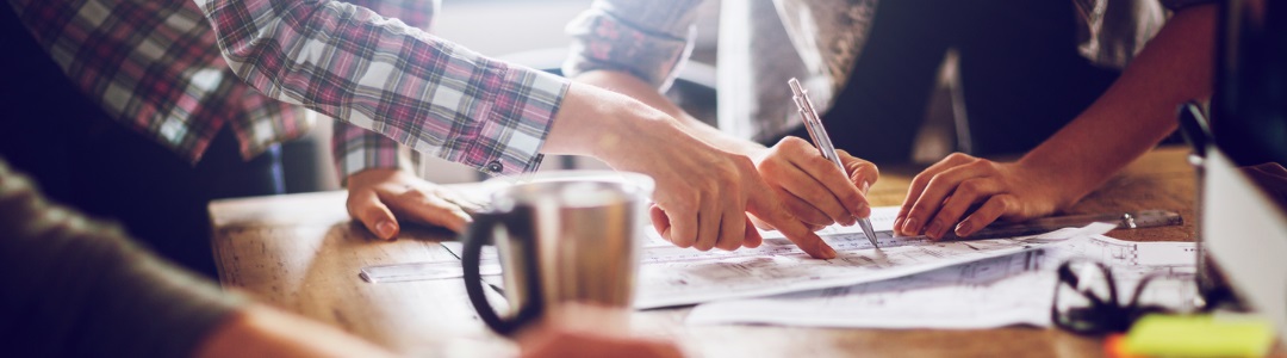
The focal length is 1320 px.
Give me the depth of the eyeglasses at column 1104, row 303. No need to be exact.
The eyeglasses at column 1104, row 303 is at a depth of 106 cm.
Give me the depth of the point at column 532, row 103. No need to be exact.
The point at column 532, row 103 is at a depth of 139 cm.
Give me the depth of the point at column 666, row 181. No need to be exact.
The point at column 666, row 181 is at a depth of 135 cm.
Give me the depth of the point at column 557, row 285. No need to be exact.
The point at column 557, row 285 is at a depth of 102 cm.
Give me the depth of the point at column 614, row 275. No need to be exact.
The point at column 614, row 275 is at a depth of 104 cm.
